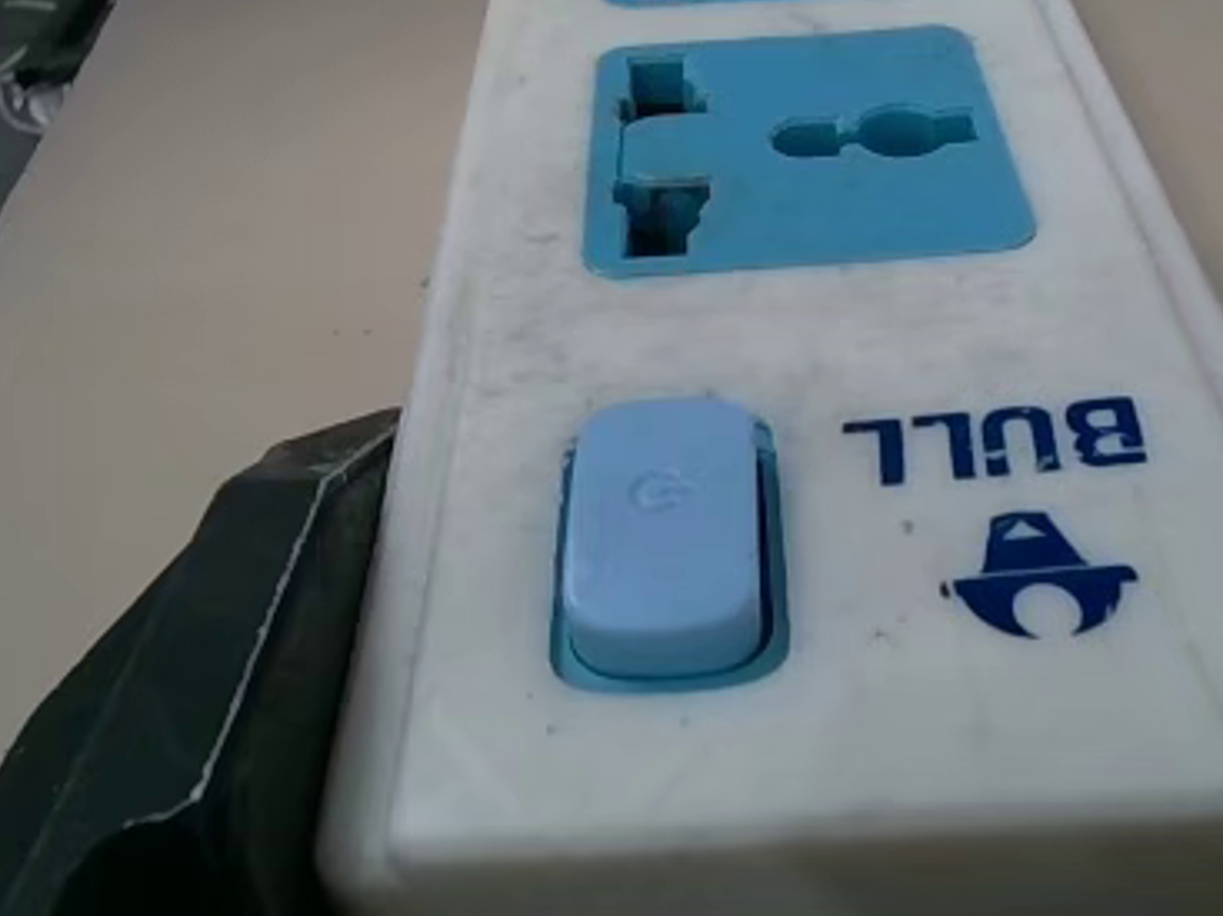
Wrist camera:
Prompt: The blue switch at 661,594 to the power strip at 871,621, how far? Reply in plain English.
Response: distance from the blue switch at 661,594 to the power strip at 871,621 is roughly 1.1 cm

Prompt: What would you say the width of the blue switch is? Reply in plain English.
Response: For the blue switch, the width is 1.1 cm.

